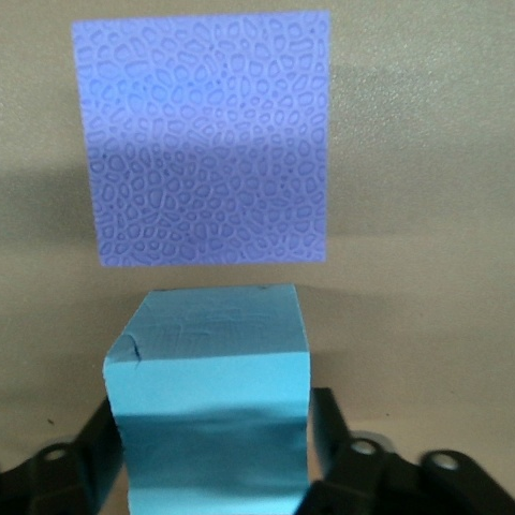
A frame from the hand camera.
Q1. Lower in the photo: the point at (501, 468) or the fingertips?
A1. In the photo, the point at (501, 468) appears lower than the fingertips.

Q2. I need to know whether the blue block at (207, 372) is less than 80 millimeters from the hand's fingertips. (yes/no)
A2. yes

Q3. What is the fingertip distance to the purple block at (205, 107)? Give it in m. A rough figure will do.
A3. Close to 0.12 meters.

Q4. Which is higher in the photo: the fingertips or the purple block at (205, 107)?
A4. The purple block at (205, 107) is higher in the photo.

